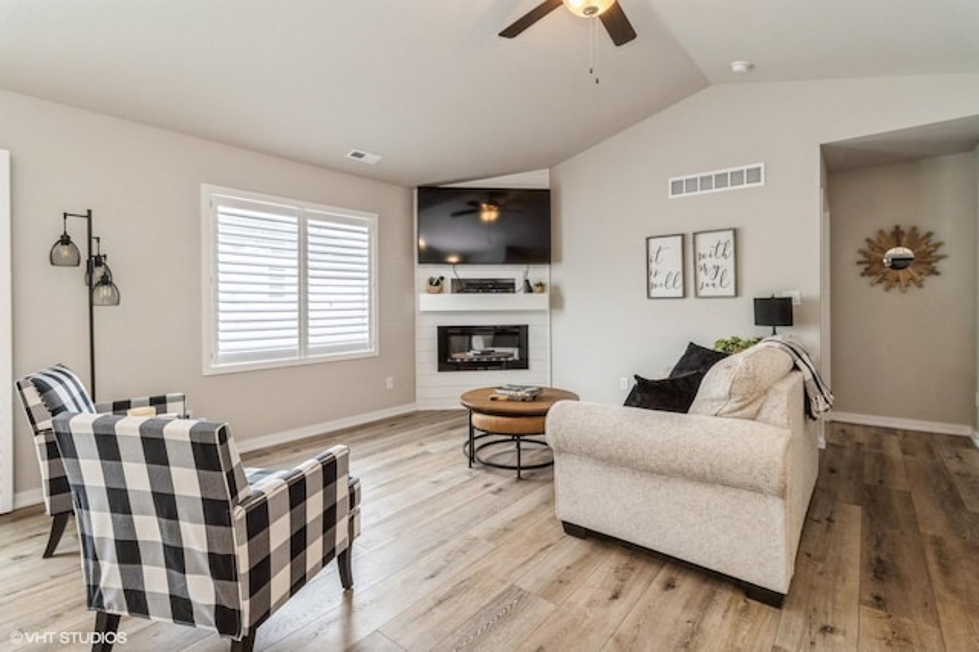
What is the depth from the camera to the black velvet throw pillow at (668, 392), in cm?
220.1
